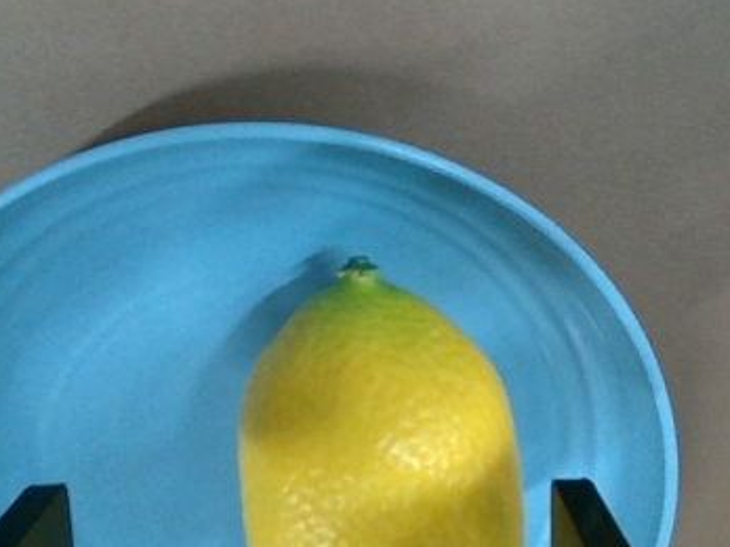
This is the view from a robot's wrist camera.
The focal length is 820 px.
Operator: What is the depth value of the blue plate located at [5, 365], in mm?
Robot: Approximately 206 millimetres.
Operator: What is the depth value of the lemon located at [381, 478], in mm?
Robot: Approximately 161 millimetres.
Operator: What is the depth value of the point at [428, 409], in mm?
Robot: Approximately 167 millimetres.
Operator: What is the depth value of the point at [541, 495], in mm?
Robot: Approximately 225 millimetres.
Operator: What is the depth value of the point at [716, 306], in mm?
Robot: Approximately 221 millimetres.
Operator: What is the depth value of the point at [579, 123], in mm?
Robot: Approximately 199 millimetres.
